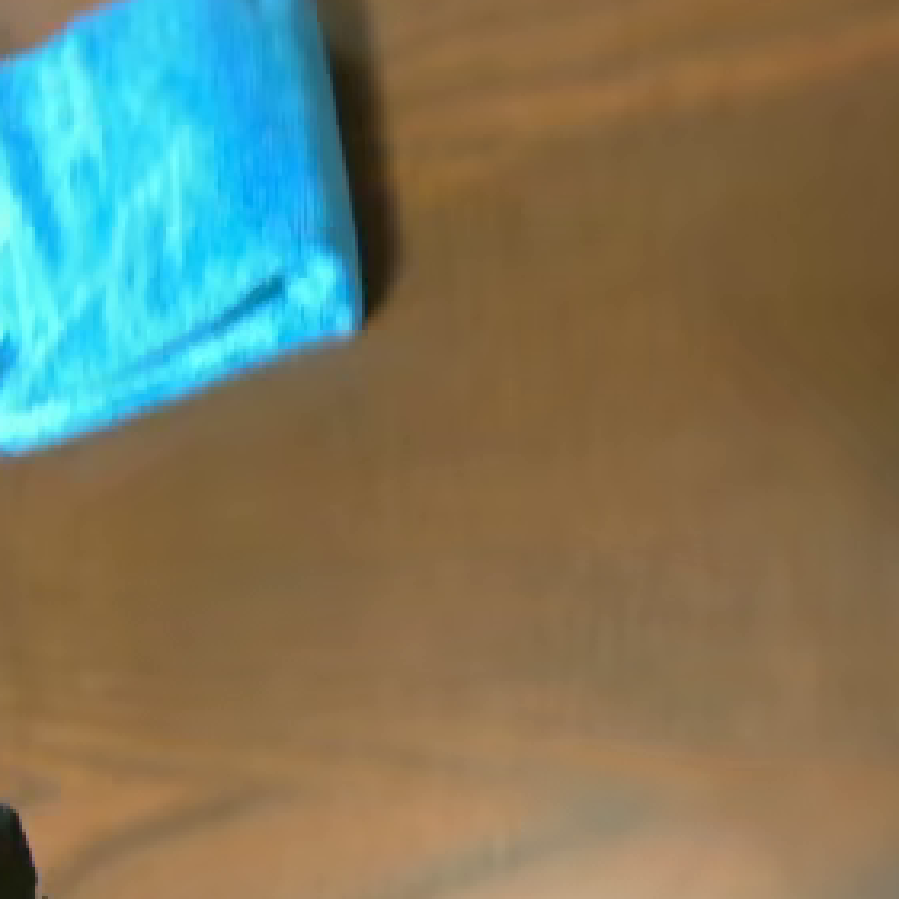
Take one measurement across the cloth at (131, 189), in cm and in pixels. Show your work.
True span ~ 12.3 cm
Opposite edges: (75, 21), (197, 385)
Span in pixels = sqrt((197 - 75)**2 + (385 - 21)**2) = 384 px
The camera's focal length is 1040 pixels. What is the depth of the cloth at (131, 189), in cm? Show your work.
Distance = focal length * true span / span in pixels = 1040 * 12.3 / 384 = 33.3 cm
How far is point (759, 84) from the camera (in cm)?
27.7
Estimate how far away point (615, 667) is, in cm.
25.3
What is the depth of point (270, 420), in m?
0.32
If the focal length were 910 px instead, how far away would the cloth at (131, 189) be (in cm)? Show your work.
Distance = focal length * true span / span in pixels = 910 * 12.3 / 384 = 29.1 cm
